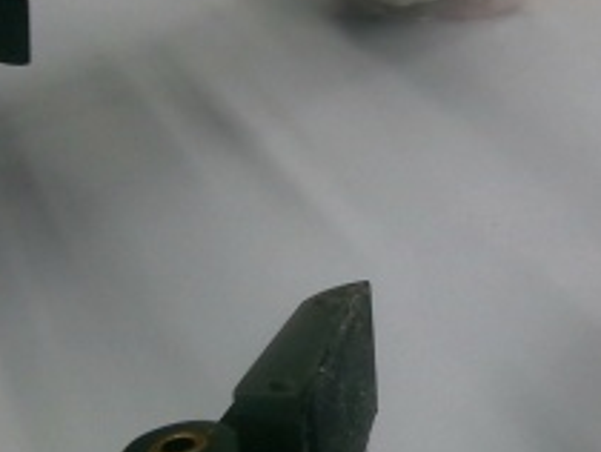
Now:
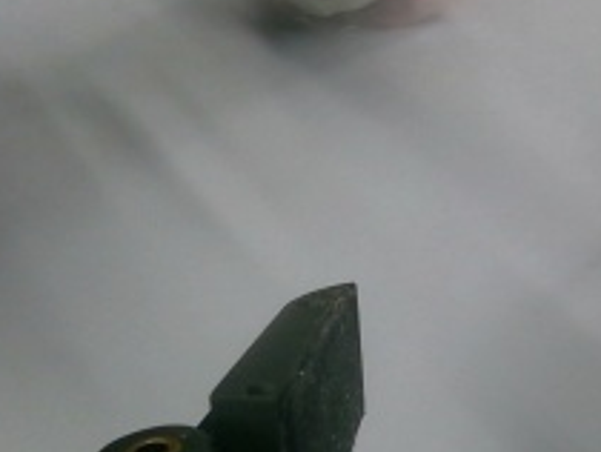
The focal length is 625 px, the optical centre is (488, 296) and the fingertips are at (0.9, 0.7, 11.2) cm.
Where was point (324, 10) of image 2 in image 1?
[402, 0]
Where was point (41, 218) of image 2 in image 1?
[131, 201]
